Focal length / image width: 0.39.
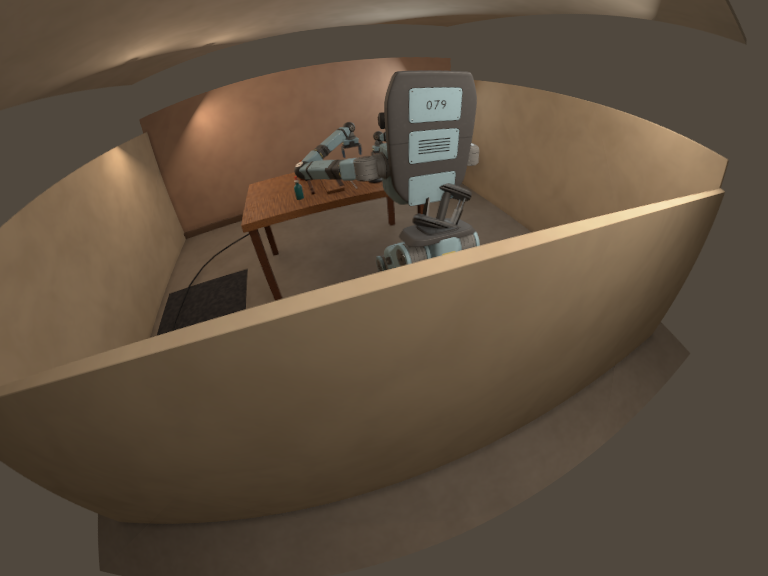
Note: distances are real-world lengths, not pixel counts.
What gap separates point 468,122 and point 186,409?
144.0 centimetres

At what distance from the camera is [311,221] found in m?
3.43

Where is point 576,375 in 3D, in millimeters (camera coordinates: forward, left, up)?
(1233, -955, -434)

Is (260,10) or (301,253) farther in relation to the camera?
(301,253)

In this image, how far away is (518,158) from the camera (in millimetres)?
2757

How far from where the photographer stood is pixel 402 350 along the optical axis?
0.56m

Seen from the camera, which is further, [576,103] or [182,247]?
[182,247]

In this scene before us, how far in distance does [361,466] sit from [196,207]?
3.82m

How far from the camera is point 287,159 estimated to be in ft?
11.33

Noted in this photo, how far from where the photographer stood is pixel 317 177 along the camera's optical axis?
58.21 inches

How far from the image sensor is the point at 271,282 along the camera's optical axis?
221.8 centimetres

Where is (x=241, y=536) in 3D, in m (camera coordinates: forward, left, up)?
(1.043, 0.734, -1.280)

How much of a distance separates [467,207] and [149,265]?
11.919 ft

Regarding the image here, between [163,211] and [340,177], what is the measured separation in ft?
9.64

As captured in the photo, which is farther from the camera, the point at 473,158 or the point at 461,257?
the point at 473,158

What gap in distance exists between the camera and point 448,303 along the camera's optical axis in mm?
521

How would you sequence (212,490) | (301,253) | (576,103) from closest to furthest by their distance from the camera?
(212,490), (576,103), (301,253)

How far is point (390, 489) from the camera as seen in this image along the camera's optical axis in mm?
1269

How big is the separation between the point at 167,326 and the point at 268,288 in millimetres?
1057

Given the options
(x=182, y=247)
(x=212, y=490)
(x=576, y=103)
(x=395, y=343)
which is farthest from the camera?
(x=182, y=247)

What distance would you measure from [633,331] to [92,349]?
3426 mm

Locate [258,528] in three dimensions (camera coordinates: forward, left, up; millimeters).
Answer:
(1091, 642, -1230)

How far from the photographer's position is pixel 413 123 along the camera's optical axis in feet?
3.65
